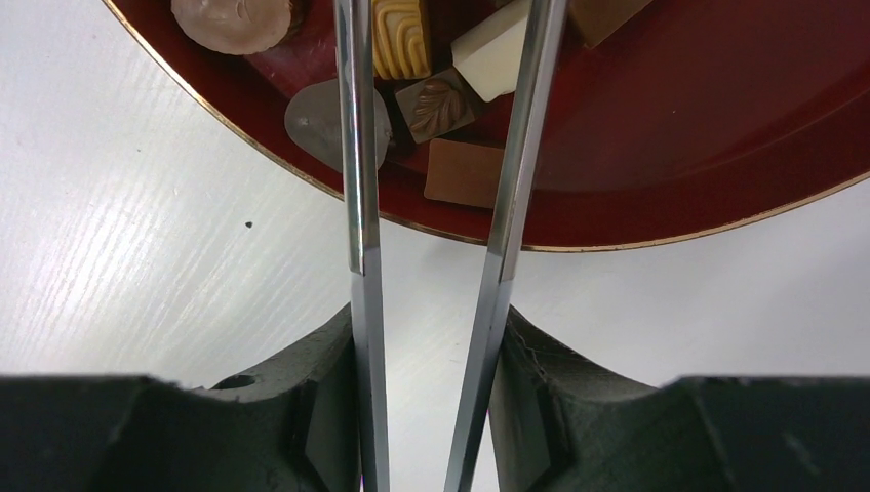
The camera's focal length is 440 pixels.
how far in front of the tool tip is the dark red plate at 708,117, along the approach
In meters, please. Just the number. 0.045
Does the dark red plate sit on the left-hand side of the gripper in this picture? Write 1 for yes and 0 for no. 0
Along the gripper's axis, how far is the chocolate at 439,103 ahead of the jaws? In meters, please. Just the number. 0.037
Lateral shift needed to align the end effector with the chocolate at 439,103? In meters, please. Just the number. Positive means right. 0.004
